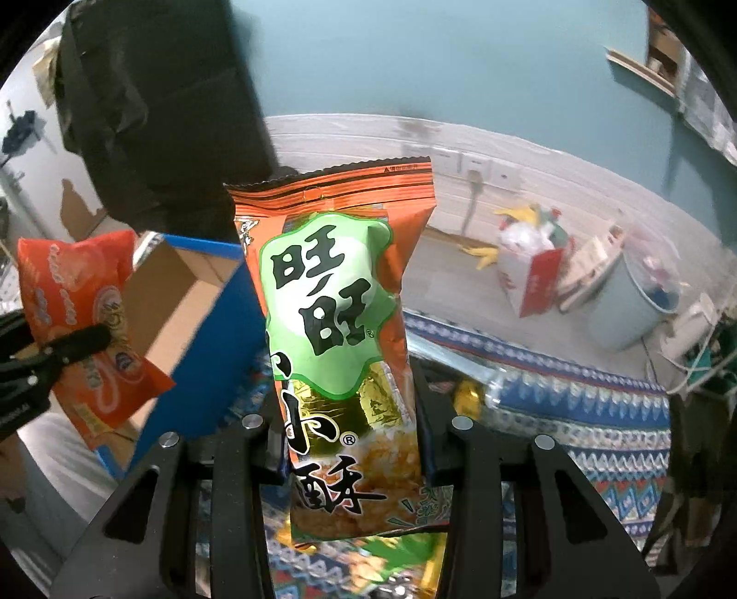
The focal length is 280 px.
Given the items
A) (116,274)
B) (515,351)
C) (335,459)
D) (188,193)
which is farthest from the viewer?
(188,193)

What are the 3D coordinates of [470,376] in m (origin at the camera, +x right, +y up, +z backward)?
(0.121, -0.083, -0.280)

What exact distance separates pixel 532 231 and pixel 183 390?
28.38 inches

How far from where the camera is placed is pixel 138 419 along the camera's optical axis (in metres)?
0.311

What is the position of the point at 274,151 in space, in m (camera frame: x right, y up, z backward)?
(-0.310, 0.553, -0.942)

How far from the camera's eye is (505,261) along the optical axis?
62.2 centimetres

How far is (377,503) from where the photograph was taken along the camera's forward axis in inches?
2.71

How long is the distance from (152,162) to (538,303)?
1.125 m

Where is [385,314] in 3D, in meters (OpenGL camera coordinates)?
(0.009, -0.005, -0.086)

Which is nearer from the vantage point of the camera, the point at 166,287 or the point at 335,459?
the point at 335,459

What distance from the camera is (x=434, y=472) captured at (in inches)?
2.46

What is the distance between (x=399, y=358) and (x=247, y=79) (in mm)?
1030

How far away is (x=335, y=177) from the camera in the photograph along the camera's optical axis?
4.13 inches

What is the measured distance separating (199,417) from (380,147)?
2.651 feet

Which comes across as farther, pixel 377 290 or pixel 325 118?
pixel 325 118

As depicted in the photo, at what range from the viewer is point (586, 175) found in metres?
0.500

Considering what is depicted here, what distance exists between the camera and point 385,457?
0.072 m

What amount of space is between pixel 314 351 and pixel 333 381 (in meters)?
0.010

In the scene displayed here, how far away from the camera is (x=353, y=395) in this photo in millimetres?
76

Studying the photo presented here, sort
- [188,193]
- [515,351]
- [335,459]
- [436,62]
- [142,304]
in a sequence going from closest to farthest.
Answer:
[335,459]
[515,351]
[142,304]
[436,62]
[188,193]

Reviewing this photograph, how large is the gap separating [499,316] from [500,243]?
9.38 inches

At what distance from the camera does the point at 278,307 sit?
0.084 meters

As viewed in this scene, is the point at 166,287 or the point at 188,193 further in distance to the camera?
the point at 188,193
